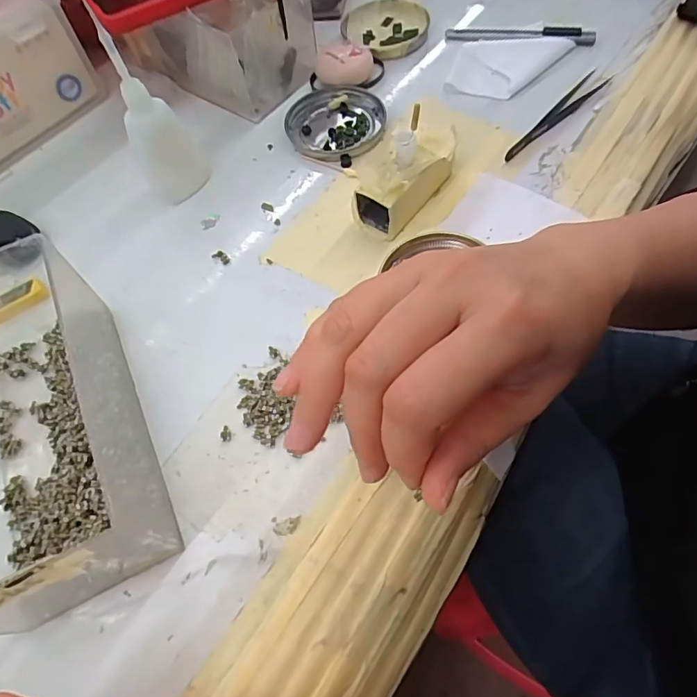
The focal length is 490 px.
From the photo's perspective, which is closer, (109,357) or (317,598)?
(317,598)

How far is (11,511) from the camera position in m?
0.268

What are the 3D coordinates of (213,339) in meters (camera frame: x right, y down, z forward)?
(-0.086, -0.005, 0.318)

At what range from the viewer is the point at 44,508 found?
0.265m

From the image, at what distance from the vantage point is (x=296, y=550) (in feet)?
0.808

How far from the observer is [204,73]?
0.411m

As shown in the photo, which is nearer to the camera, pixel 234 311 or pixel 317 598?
pixel 317 598

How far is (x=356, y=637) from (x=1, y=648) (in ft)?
0.577

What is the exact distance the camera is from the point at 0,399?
1.017ft

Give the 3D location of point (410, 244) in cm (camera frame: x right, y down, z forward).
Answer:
(4.2, -6.9, 32.6)

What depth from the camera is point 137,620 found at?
0.792ft

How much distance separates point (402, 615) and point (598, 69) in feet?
1.421

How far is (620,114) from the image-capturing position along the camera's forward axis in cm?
36.9

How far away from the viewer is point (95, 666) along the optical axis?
23.3 centimetres

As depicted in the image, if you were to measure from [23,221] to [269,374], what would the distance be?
236mm

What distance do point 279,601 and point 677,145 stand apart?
1.365ft

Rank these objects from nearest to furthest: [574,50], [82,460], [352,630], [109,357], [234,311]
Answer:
[352,630] < [82,460] < [109,357] < [234,311] < [574,50]

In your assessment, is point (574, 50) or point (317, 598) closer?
point (317, 598)

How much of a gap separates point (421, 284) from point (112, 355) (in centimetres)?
21.7

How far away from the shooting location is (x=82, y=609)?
246 millimetres

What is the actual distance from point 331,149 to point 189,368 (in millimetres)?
207

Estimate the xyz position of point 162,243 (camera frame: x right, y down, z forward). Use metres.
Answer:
(-0.132, -0.074, 0.356)

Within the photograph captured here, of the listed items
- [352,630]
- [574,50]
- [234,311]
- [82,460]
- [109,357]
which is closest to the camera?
[352,630]
